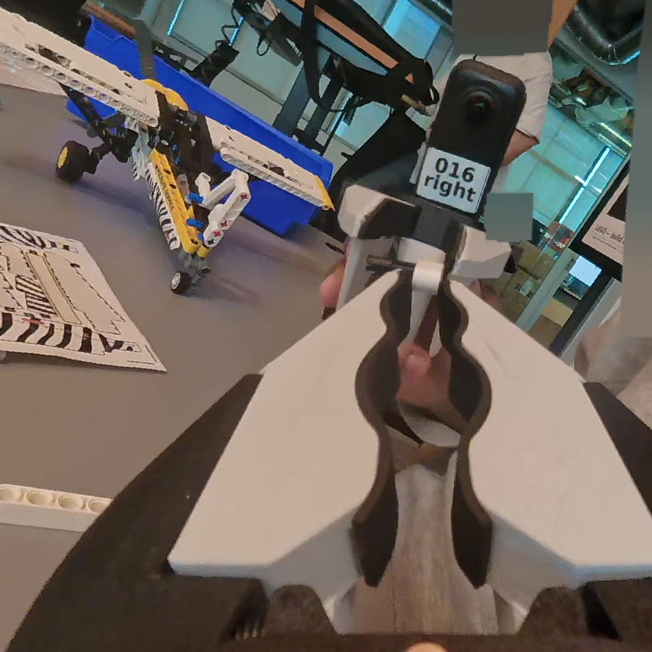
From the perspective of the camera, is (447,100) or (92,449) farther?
(447,100)

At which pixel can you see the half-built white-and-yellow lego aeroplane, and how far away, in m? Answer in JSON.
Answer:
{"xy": [167, 141], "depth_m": 0.407}

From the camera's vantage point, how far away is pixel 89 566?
71 millimetres

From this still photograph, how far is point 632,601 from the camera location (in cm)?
5.4

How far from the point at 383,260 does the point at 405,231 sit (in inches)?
1.02

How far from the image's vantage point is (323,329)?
111 mm

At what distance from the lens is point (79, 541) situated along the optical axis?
7.4 cm

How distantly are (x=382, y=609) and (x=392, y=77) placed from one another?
1.852 meters

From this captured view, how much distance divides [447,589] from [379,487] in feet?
0.552

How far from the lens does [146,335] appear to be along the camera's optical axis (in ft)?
1.001

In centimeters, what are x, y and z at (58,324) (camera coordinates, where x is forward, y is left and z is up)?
(27.0, 11.8, 0.0)

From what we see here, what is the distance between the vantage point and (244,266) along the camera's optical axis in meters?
0.493

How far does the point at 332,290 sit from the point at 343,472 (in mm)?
206

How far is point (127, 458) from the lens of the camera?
21.5 cm

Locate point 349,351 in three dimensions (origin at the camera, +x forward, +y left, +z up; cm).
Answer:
(10.2, -0.6, -0.5)

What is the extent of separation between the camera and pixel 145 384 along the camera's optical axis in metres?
0.264

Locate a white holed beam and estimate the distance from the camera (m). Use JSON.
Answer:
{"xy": [42, 507], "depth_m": 0.172}
